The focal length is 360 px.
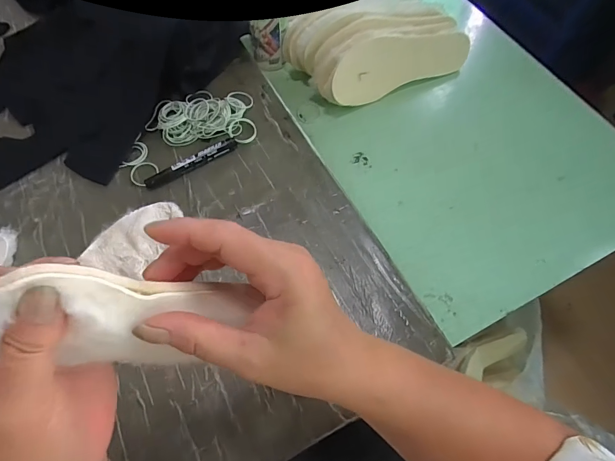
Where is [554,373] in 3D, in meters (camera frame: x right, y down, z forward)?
(0.838, 0.488, 1.275)

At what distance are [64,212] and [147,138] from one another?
160 mm

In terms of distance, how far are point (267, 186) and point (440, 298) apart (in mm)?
283

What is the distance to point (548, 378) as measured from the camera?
1.288 m

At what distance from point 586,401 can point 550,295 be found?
0.358 m

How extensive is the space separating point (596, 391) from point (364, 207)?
1.196m

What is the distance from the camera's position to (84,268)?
168 millimetres

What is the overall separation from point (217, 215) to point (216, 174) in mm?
65

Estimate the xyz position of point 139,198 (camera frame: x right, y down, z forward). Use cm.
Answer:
(-24.2, -4.7, 51.3)

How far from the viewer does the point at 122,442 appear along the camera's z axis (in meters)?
0.378

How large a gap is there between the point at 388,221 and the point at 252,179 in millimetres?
212

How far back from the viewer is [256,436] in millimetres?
385

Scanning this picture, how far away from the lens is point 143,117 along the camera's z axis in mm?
562

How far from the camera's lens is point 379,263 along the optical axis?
0.463 m

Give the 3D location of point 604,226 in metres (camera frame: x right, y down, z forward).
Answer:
(0.436, -0.007, 0.553)

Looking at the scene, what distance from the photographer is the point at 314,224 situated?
1.615ft

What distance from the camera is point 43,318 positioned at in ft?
0.516

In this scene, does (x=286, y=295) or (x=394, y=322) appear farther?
(x=394, y=322)

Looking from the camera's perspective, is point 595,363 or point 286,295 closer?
point 286,295

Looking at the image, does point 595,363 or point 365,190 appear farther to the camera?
point 595,363

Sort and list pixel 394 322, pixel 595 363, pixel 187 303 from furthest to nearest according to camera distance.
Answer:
pixel 595 363, pixel 394 322, pixel 187 303

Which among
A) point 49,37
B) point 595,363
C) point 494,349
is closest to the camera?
point 49,37

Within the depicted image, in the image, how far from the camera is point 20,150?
0.536 metres
